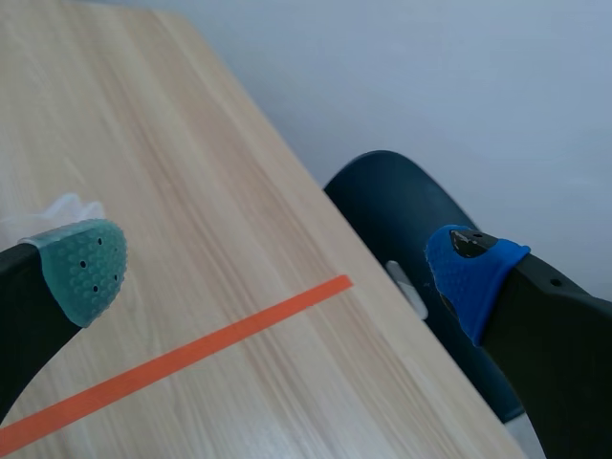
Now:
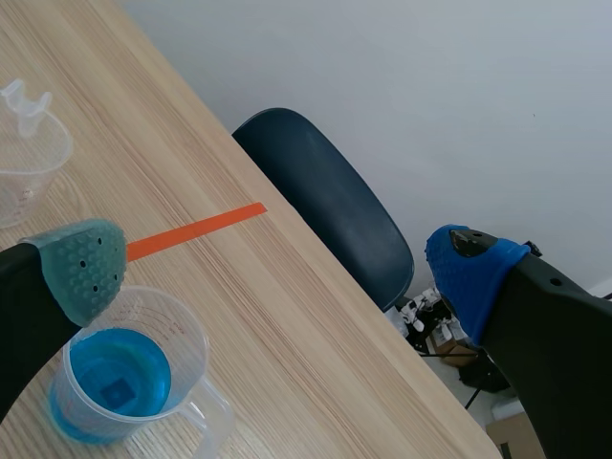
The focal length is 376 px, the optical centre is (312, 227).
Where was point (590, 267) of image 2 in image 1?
out of view
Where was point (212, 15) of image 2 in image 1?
[323, 44]
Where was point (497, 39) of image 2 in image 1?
out of view
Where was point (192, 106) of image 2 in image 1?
[281, 161]
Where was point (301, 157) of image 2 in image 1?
[404, 209]
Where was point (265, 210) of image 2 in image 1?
[350, 285]
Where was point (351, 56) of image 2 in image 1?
[484, 64]
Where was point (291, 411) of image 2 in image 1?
out of view
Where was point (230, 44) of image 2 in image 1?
[343, 70]
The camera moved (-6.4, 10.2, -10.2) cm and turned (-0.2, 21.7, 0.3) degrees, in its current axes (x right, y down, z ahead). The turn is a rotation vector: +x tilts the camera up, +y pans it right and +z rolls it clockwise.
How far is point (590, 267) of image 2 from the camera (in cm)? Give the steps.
In image 1: out of view, so can't triangulate
Depth ≈ 194.3 cm
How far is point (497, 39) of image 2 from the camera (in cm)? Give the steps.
In image 1: out of view, so can't triangulate
Depth ≈ 113.8 cm
